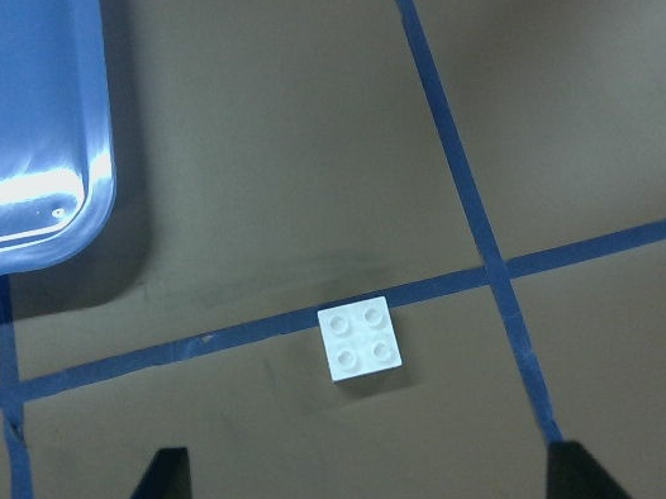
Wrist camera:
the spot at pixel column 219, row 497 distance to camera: 26.2 cm
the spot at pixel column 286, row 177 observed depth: 30.2 cm
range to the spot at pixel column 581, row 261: 29.2 cm
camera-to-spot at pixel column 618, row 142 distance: 30.9 cm
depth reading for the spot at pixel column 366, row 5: 33.0 cm
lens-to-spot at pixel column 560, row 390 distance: 27.5 cm
